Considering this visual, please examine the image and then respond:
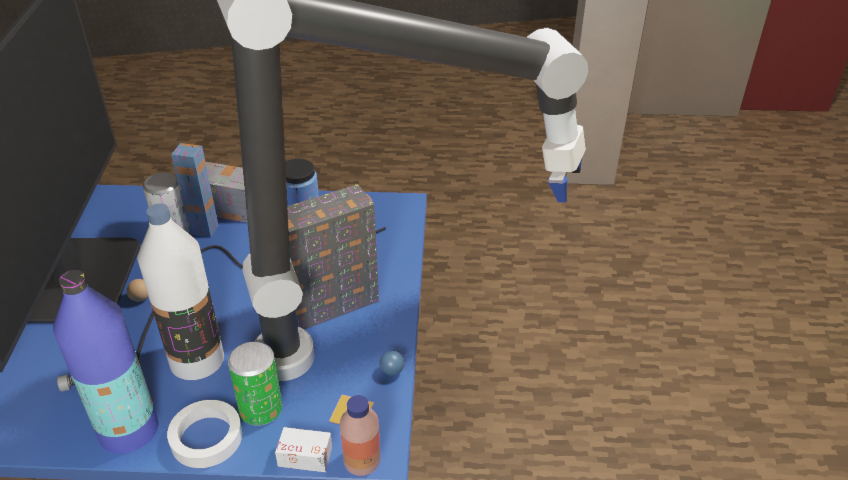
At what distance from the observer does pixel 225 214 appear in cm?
161.8

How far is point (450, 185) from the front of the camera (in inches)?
112.44

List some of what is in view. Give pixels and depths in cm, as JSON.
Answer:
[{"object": "bottle", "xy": [360, 437], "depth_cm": 112.0}, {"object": "can", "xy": [255, 383], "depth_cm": 117.8}]

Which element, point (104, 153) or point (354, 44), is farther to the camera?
point (104, 153)

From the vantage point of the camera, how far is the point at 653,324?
7.699ft

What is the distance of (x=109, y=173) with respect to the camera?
2.908 meters

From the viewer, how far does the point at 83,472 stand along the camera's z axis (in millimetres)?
1191

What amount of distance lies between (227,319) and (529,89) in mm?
2226

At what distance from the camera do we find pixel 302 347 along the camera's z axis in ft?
4.326

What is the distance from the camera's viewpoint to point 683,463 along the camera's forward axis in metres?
1.991

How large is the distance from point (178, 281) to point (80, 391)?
0.647ft

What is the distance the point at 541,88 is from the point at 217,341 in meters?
0.639

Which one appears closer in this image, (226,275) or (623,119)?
(226,275)

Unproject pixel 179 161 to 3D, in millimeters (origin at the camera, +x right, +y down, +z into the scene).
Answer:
(-440, -141, 1474)

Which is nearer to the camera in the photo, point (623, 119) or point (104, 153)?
point (104, 153)

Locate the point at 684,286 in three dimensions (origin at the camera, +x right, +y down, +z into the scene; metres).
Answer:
(0.784, 0.140, 2.467)

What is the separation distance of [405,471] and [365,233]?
0.383 meters

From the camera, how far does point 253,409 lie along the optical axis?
1.214 metres
